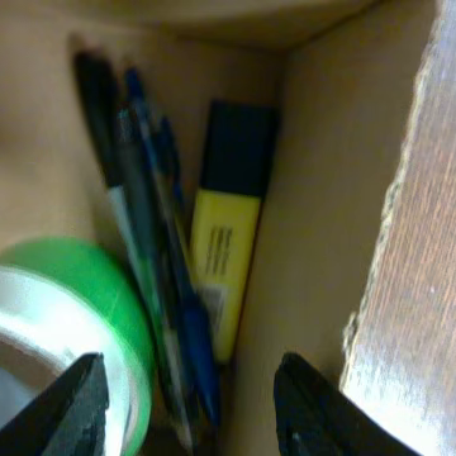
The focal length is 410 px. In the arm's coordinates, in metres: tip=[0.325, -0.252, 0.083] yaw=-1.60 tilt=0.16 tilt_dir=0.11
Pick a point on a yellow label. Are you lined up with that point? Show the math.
Yellow label: at (224, 221)
Spot straight below the gripper: (201, 253)
Gap right in the image ≈ 0.010 m
Gap up in the image ≈ 0.014 m
Image right, in the arm's axes = (cos(yaw), sin(yaw)) = (cos(-1.60), sin(-1.60)) = (-0.029, -1.000)
Image up, in the arm's axes = (-sin(yaw), cos(yaw)) = (1.000, -0.029)
Move = gap right × image right + gap up × image up = 0.010 × (-0.029, -1.000) + 0.014 × (1.000, -0.029) = (0.014, -0.010) m
Target = tip + move = (0.325, -0.252) + (0.014, -0.010) = (0.339, -0.262) m
Length of the move = √(0.014² + (-0.010)²) = 0.017 m
Lined up (within 0.02 m)? 0.017 < 0.02, so yes
